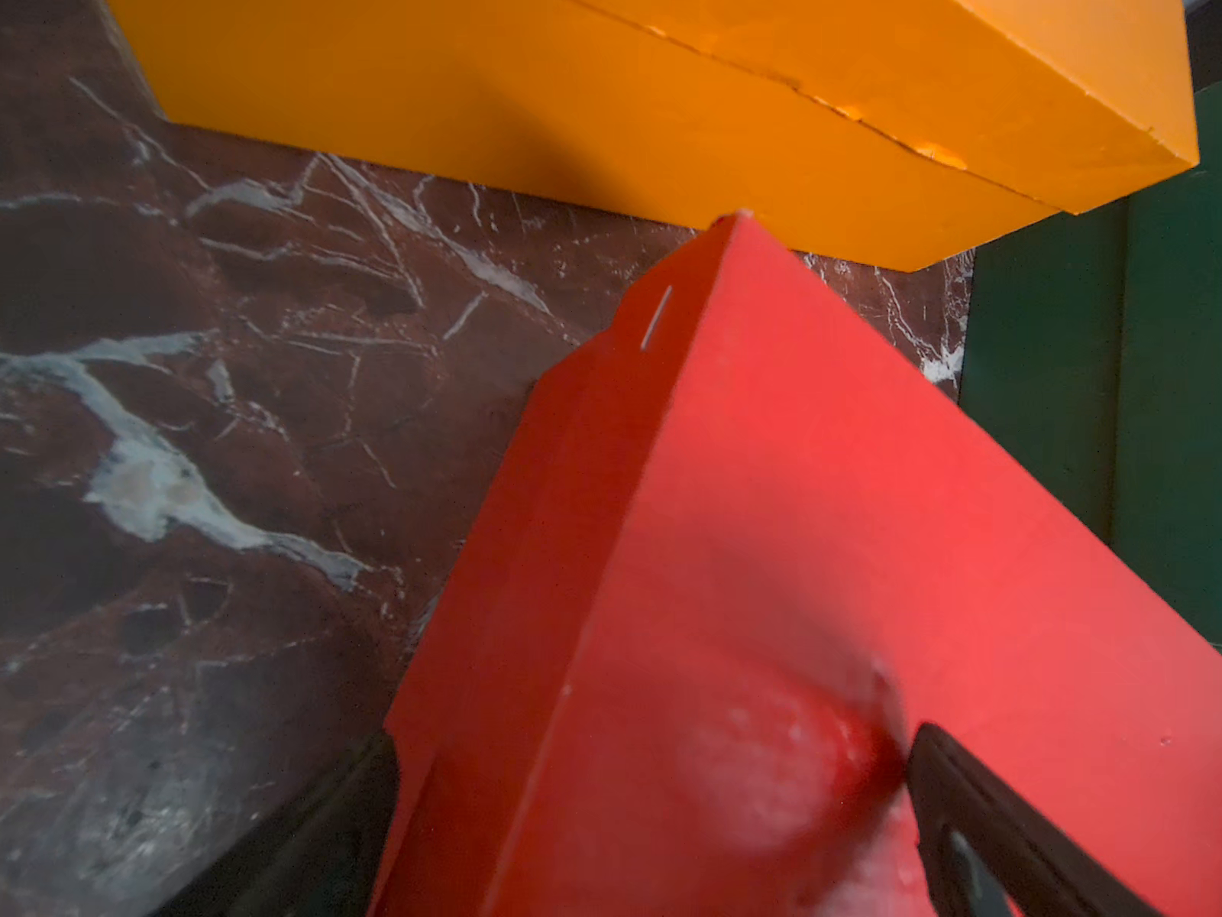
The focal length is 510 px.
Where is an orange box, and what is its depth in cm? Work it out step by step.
Position in the image: (903, 128)
Edge pixels: (244, 134), (1194, 134)
Apparent size = 1194 - 244 = 950 px
Actual size ~ 32.6 cm
Distance = focal length * actual size / apparent size = 510 * 32.6 / 950 = 17.5 cm
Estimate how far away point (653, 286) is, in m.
0.110
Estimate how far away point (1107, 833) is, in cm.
13.6
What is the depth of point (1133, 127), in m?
0.171
